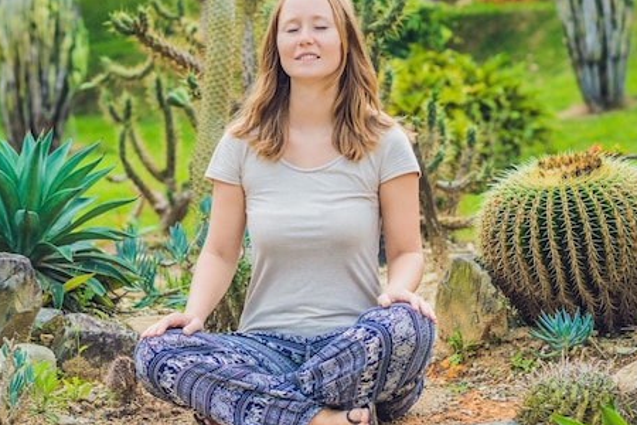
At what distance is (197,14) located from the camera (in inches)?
491

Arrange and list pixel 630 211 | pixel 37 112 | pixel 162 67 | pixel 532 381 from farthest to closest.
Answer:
pixel 37 112 → pixel 162 67 → pixel 630 211 → pixel 532 381

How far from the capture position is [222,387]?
13.3 feet

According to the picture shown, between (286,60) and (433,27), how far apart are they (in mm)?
8249

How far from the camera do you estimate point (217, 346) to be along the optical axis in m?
4.09

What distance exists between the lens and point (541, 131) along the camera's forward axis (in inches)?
411

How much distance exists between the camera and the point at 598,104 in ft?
42.7

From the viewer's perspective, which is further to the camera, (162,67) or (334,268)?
(162,67)

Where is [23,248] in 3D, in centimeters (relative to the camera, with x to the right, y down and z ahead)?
(-139, 17, 563)

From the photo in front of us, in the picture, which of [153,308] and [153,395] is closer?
[153,395]

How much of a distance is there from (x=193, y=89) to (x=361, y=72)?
11.0ft

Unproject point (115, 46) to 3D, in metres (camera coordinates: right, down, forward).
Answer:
(-3.21, -2.63, 18.92)

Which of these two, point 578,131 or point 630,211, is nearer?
point 630,211

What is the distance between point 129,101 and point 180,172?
3373 mm

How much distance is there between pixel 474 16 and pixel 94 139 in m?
5.76

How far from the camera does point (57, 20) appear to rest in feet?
39.2

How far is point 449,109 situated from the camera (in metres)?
9.84

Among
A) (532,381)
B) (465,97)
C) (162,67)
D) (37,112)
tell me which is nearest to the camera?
(532,381)

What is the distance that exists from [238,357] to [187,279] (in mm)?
2291

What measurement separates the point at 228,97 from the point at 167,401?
134 inches

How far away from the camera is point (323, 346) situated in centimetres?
419

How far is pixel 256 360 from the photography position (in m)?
4.13

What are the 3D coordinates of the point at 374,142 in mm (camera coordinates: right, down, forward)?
(198, -248, 4272)
